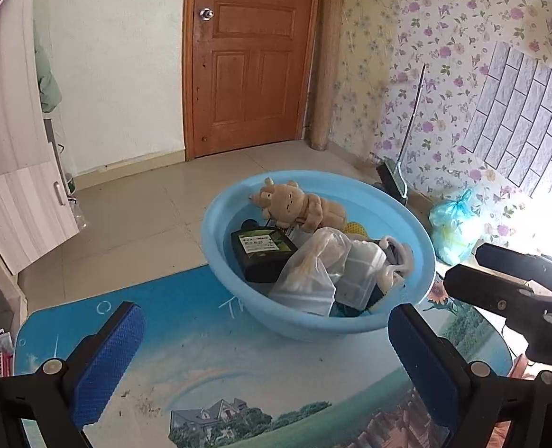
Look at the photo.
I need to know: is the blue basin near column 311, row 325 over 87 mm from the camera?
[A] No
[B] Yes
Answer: [B] Yes
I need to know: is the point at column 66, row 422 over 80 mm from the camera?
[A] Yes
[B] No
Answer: [B] No
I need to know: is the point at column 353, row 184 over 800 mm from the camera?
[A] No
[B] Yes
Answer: [A] No
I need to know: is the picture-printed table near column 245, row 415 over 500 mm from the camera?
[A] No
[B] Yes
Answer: [A] No
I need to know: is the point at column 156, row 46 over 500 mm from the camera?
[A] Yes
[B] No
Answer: [A] Yes
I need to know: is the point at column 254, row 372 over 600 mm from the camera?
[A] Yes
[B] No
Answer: [B] No
